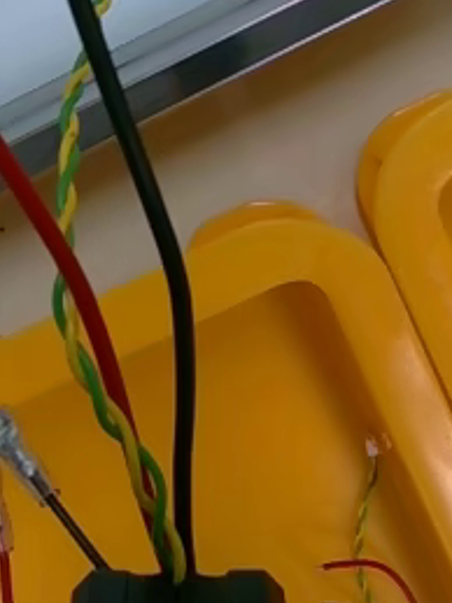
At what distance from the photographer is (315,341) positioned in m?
0.286

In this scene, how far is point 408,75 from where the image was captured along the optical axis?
10.60 inches

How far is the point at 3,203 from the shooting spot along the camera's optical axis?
0.279 metres

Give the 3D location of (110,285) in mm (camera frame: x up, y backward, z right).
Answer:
(5, -284, -35)

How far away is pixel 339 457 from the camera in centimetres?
29.9

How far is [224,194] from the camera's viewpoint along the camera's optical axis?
278 mm

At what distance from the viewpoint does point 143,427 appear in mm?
295

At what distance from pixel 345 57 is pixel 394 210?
76 millimetres

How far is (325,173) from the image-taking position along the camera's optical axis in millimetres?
277

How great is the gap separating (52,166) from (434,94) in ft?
0.372

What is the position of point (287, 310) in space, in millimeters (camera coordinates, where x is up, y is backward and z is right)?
(-2, -285, 19)

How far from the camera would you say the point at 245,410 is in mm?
294

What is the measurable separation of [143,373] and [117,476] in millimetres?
34

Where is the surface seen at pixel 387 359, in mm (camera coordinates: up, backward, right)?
(-13, -222, 38)

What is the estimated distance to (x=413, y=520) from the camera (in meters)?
0.305
